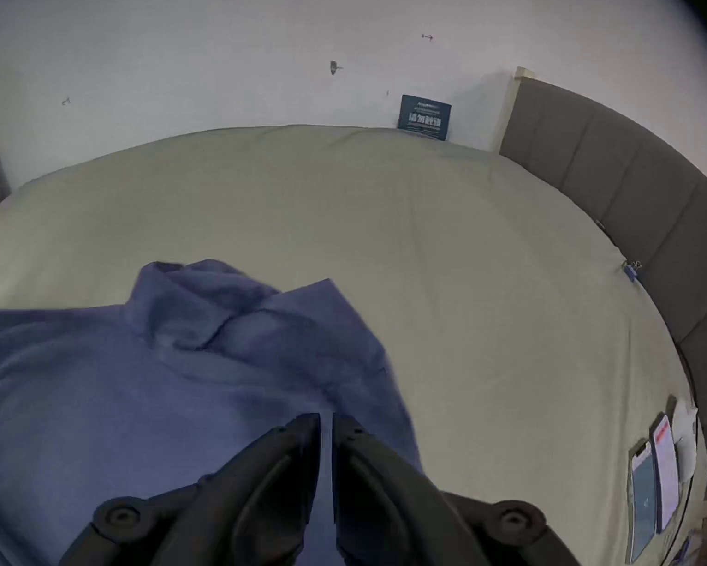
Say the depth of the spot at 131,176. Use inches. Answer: 14.6
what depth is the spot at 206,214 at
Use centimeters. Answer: 27.7
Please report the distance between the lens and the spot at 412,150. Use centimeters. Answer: 54.1
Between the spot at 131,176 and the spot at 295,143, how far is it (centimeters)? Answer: 35.5
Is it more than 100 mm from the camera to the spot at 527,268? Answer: yes
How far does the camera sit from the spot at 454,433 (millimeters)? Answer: 148
